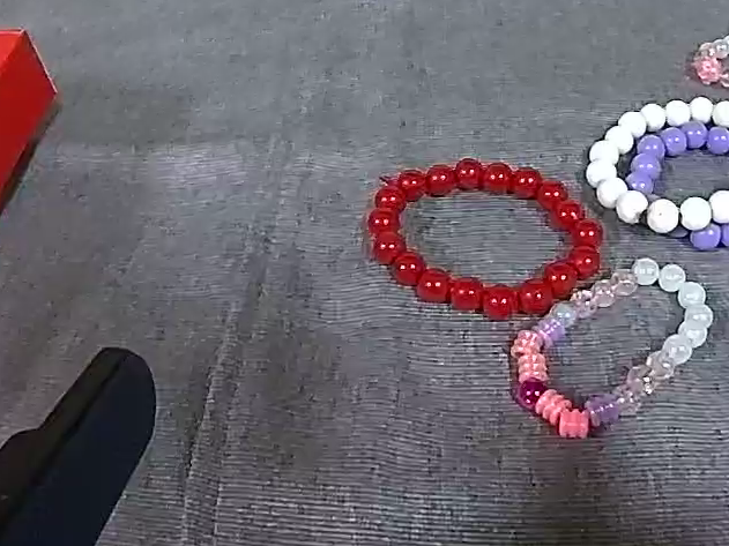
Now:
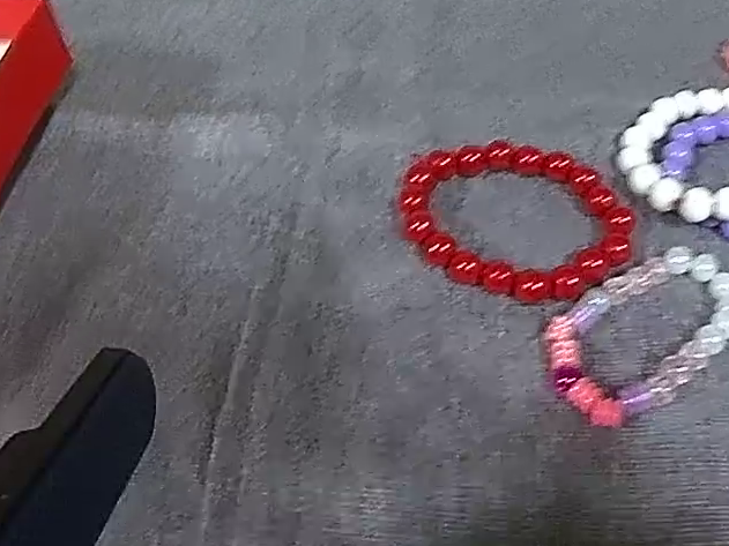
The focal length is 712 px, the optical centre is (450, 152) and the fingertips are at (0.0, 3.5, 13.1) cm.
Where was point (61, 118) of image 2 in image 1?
[44, 151]
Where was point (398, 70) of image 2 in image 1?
[368, 94]
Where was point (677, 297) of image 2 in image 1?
[645, 307]
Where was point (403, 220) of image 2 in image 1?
[373, 240]
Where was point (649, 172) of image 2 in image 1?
[617, 185]
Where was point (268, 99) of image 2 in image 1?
[243, 127]
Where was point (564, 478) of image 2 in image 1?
[531, 489]
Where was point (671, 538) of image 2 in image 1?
[640, 545]
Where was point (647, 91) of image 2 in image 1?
[616, 105]
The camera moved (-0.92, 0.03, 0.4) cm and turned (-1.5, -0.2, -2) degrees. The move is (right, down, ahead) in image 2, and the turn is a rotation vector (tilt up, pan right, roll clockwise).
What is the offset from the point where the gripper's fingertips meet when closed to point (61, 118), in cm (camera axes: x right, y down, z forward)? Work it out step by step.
Same point in image 1: (44, 151)
Lens distortion: too large to triangulate
Estimated depth ≈ 23.3 cm
Right of the camera ≈ -14.3 cm
Down from the camera ≈ -1.2 cm
Offset = (right, down, depth) - fingertips = (-14.3, -1.2, 23.3) - (0.0, 3.5, 13.1) = (-14.3, -4.7, 10.2) cm
Is that point where the fingertips would close? no
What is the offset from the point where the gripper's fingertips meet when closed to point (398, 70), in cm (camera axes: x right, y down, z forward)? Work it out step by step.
Same point in image 1: (368, 94)
Lens distortion: small
Without the rotation = (368, 94) rotated by (1.5, 0.2, 2) degrees = (373, 72)
Parallax in x = 373 - 398 = -25 px
Pixels from centre = 373 - 450 = -77 px
Depth = (focal length * move right - pixels from centre * move ahead) / parallax = (712 * (-0.92) - (-77) * 0.4) / (-25) = (-655.04 - (-30.8)) / (-25) = -624.24 / (-25) = 25.0 cm
Right of the camera = (x - centre x) * depth / focal length = (398 - 450) * 25.0 / 712 = -1.8 cm
Down from the camera = (y - centre y) * depth / focal length = (70 - 152) * 25.0 / 712 = -2.9 cm
Offset = (right, down, depth) - fingertips = (-1.8, -2.9, 25.0) - (0.0, 3.5, 13.1) = (-1.8, -6.4, 11.9) cm
Is that point where the fingertips would close? no
